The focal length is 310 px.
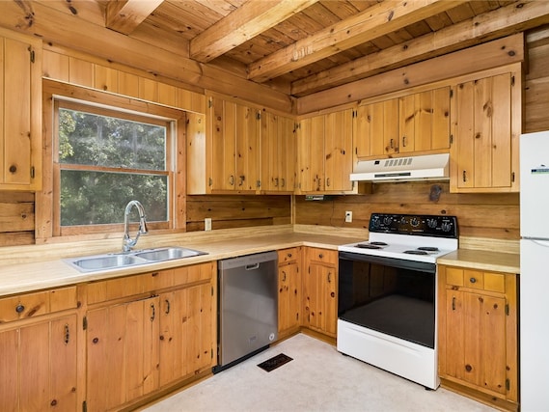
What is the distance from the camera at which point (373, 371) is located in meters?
2.48

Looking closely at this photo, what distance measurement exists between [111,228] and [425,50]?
2.85 m

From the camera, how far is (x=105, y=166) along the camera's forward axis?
2.41m

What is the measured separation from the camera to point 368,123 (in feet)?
9.78

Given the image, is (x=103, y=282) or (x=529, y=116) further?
(x=529, y=116)

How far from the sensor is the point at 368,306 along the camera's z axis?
8.43 ft

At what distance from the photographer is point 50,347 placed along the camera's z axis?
5.18ft

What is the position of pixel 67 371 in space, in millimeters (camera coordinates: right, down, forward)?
(-1113, 889, 1634)

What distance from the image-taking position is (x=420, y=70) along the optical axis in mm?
2727

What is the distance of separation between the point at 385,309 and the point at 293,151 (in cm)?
186

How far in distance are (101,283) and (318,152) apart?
239cm

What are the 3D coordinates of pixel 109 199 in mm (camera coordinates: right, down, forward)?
(-1318, -54, 2448)

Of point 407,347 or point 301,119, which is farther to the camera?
point 301,119

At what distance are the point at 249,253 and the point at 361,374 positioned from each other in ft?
4.14

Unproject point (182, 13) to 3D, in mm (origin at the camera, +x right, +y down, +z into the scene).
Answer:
(-662, -1381, 2232)

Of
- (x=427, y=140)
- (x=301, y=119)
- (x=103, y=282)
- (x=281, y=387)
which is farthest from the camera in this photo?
(x=301, y=119)

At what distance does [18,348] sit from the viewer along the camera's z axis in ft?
4.86

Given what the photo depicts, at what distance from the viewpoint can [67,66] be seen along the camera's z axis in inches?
77.4

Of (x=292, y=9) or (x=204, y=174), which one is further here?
(x=204, y=174)

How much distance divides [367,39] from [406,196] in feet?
4.73

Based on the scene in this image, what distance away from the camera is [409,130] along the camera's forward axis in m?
2.74

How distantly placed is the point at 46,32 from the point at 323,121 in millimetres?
2404

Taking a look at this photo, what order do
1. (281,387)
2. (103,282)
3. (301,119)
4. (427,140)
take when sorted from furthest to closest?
(301,119) → (427,140) → (281,387) → (103,282)
